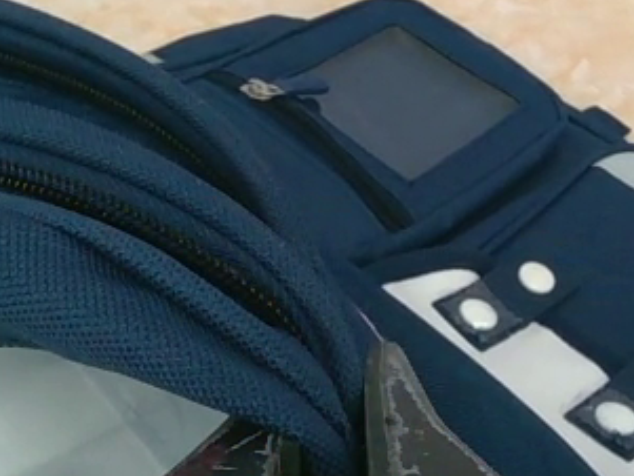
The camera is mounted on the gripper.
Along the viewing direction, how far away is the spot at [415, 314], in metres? Looks like 0.359 metres.
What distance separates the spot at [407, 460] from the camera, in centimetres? Close to 9.4 centimetres.
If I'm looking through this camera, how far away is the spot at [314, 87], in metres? That's 0.460 metres.
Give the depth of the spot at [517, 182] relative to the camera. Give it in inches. Looks like 16.4 inches.
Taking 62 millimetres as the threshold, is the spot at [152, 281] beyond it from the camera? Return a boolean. true
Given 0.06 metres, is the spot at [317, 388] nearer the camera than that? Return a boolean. false
